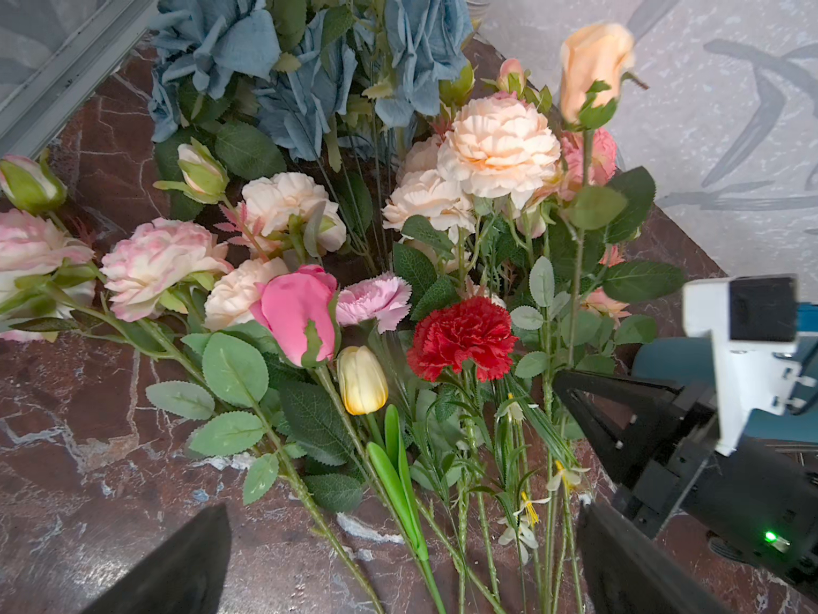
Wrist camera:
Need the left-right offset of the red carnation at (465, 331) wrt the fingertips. 3.9 centimeters to the right.
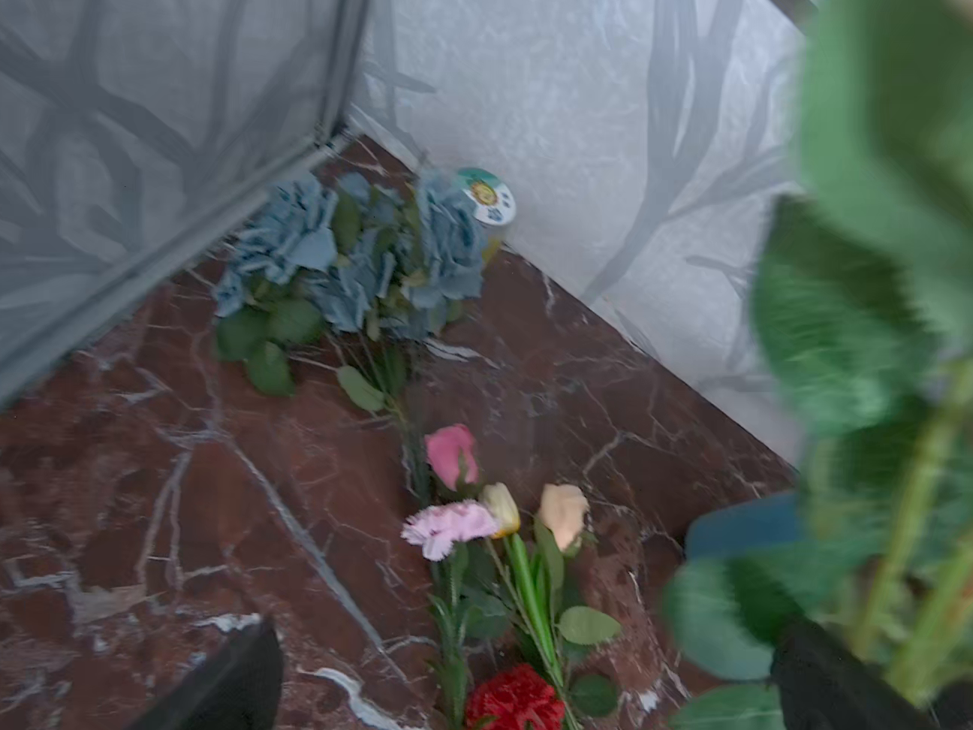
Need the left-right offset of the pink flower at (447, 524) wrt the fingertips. 5.9 centimeters to the left.
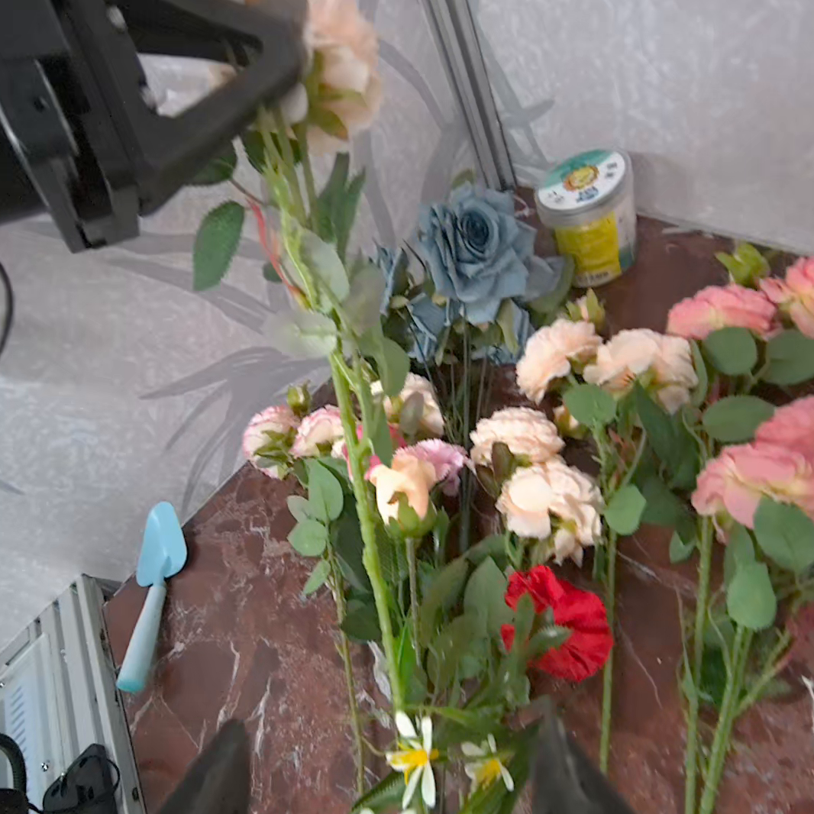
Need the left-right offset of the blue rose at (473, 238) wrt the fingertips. 6.6 centimeters to the right.
